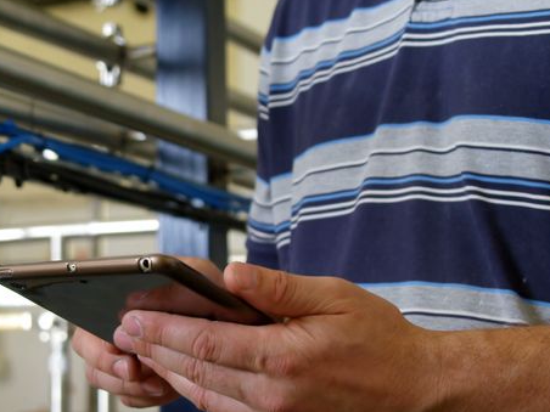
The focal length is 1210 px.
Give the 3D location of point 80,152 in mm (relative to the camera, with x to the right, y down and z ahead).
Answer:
(-205, -57, 1266)

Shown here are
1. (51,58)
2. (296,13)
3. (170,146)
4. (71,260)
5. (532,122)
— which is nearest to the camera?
(71,260)

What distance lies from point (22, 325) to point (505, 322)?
197 centimetres

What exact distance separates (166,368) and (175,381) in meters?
0.03

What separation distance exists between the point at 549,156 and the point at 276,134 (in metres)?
0.29

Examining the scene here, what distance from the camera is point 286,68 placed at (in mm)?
1023

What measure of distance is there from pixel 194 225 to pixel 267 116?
16.4 inches

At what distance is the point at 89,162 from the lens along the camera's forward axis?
1.28m

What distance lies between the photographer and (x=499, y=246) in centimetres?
80

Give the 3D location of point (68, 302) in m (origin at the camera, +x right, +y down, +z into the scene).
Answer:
(-0.11, 0.05, 0.67)

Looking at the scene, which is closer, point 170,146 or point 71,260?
point 71,260

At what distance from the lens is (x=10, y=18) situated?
1.41 meters

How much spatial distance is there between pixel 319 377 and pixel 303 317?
3 centimetres

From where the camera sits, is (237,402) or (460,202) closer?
(237,402)

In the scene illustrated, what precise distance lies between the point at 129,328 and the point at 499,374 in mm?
200

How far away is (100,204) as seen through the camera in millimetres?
2916

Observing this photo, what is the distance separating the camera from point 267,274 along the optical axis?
606mm

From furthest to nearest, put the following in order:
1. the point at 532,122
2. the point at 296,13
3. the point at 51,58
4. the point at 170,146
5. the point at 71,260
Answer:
1. the point at 51,58
2. the point at 170,146
3. the point at 296,13
4. the point at 532,122
5. the point at 71,260

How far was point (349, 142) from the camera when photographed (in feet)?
2.98

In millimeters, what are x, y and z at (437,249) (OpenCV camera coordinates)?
(107, 29, 821)

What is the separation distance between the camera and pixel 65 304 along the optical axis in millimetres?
674

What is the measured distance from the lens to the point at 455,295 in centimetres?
81
